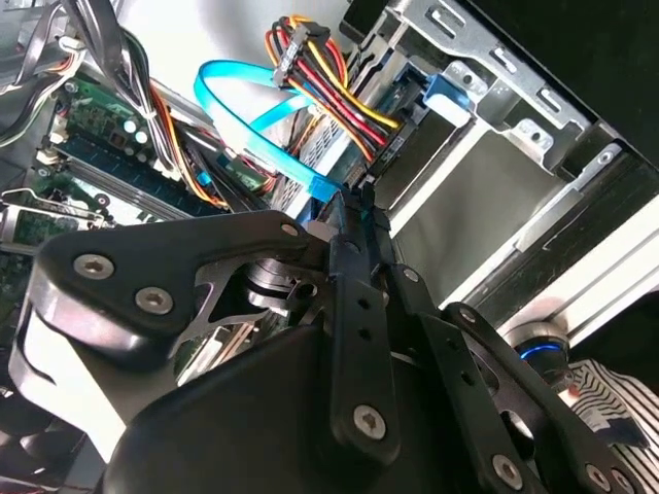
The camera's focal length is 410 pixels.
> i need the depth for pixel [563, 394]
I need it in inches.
16.1 in
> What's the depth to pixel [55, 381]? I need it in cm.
7.1 cm
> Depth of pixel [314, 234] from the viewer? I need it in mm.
126 mm
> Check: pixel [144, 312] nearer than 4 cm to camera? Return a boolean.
False
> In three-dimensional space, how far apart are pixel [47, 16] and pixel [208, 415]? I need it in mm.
216 mm
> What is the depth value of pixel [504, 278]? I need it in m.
0.171 m
